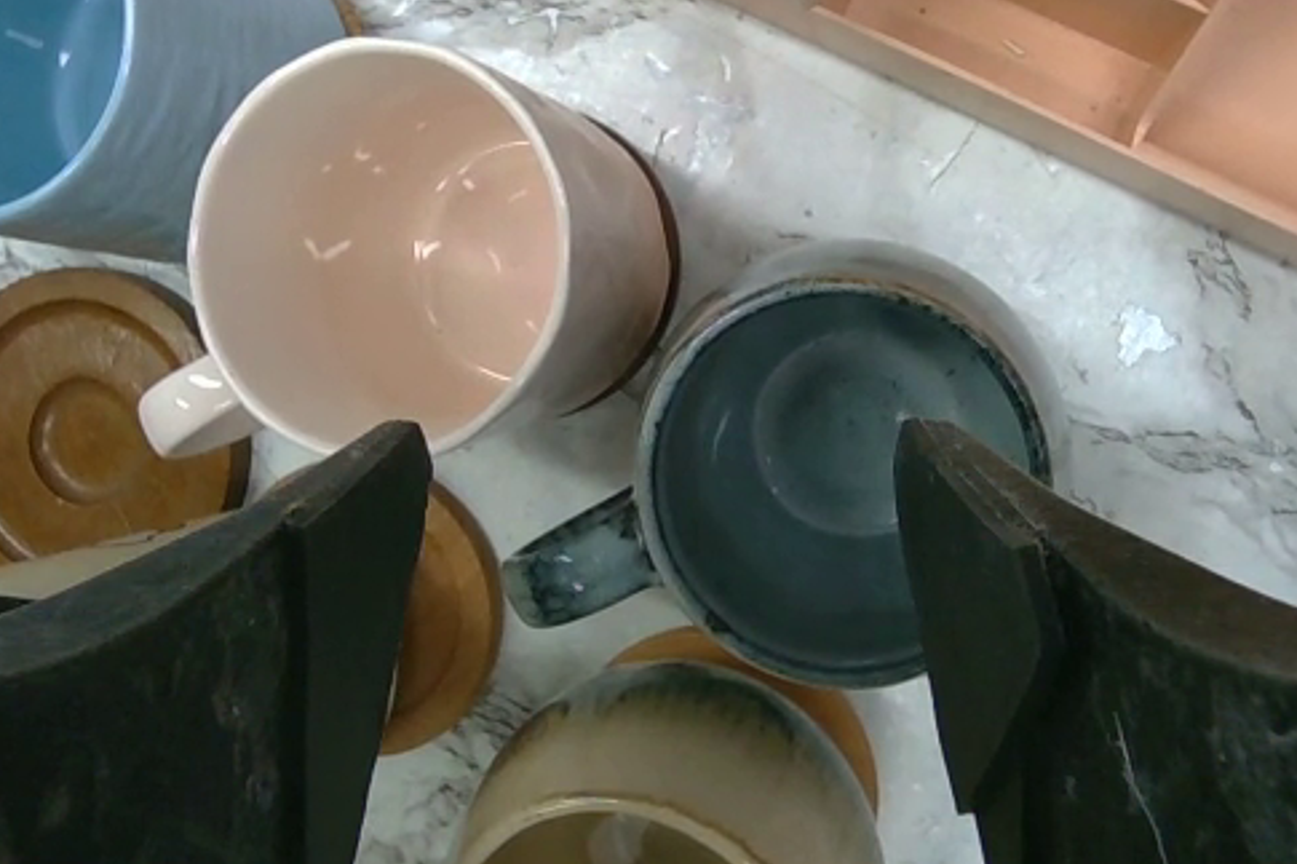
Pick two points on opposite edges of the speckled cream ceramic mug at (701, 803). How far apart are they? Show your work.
Physical size ≈ 8.9 cm
Edges: (474, 803), (867, 803)
Size in pixels = 867 − 474 = 393 px
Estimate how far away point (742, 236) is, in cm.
29.8
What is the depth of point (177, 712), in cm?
7.6
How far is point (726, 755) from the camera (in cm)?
22.3
